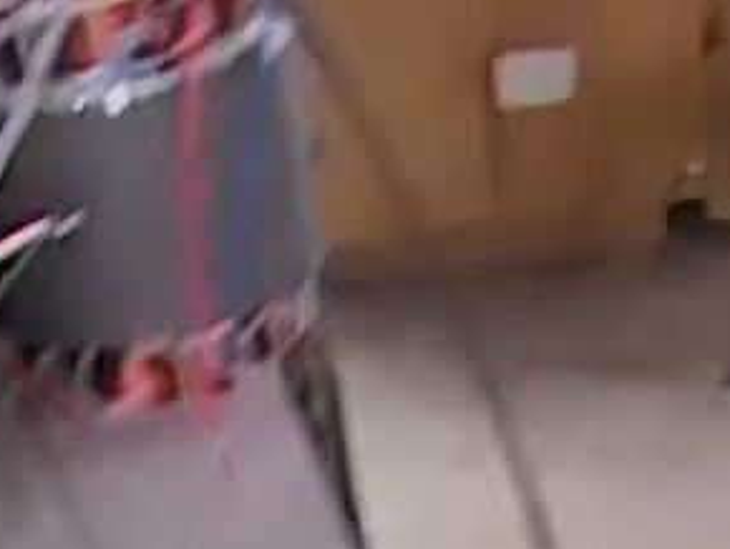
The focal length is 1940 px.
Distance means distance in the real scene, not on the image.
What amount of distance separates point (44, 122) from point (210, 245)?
0.09 meters

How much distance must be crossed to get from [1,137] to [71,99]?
0.120 feet

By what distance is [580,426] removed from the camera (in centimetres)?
287.7

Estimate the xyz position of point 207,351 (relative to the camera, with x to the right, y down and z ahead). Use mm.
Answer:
(-69, 33, 844)

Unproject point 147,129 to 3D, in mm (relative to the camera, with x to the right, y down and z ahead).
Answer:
(-90, -60, 803)

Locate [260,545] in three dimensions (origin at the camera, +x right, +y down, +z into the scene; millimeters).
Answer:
(-38, 98, 704)

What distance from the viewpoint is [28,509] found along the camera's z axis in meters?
0.68

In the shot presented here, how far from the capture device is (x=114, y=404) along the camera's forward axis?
86.1 cm

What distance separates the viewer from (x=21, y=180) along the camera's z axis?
0.82 meters

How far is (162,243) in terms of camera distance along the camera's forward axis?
826 millimetres

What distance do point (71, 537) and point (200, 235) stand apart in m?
0.19

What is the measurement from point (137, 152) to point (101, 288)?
65 mm

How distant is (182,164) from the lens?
81.1cm

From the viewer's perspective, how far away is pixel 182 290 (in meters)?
0.83

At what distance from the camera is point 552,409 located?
285.6cm

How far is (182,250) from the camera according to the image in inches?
32.71
